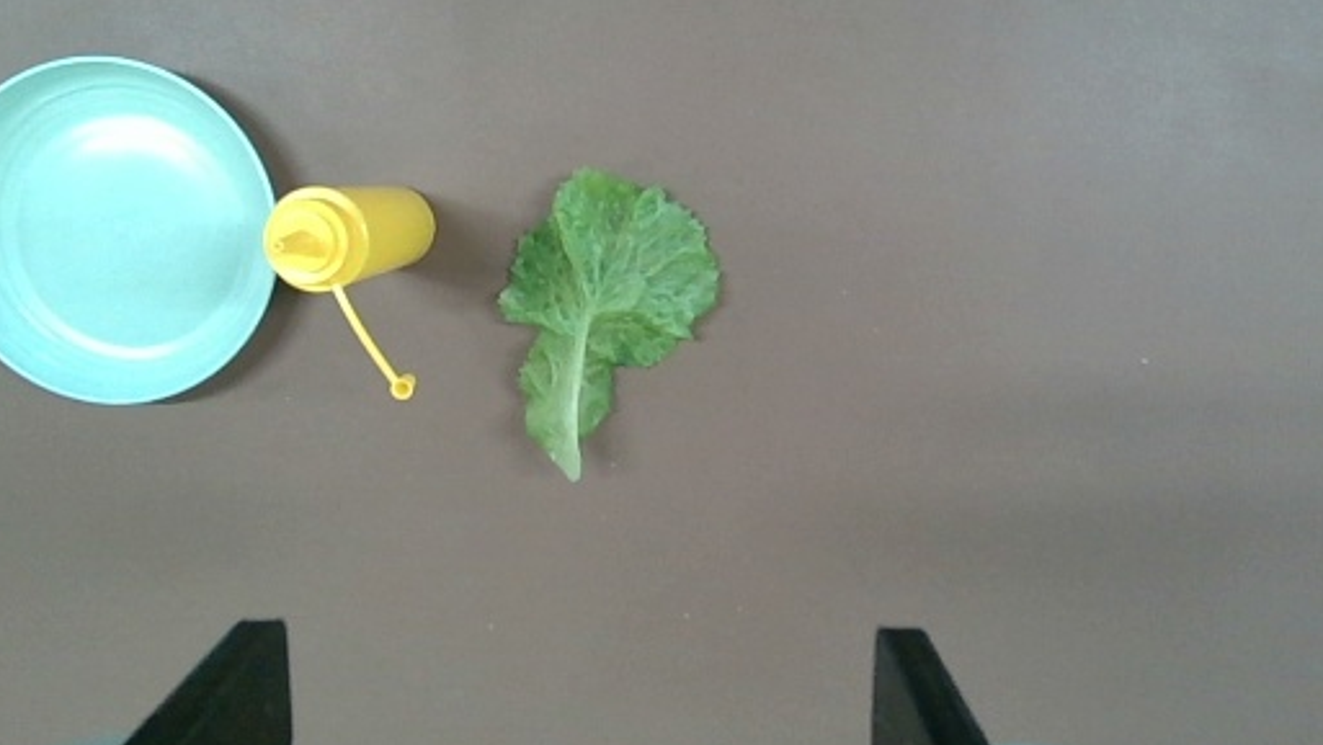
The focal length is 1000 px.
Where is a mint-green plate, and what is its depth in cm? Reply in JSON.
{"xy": [101, 194], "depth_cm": 57.9}
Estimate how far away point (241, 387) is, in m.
0.60
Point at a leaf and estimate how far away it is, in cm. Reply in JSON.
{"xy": [612, 282], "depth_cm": 57.1}
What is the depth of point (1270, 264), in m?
0.58
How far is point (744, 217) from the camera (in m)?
0.58
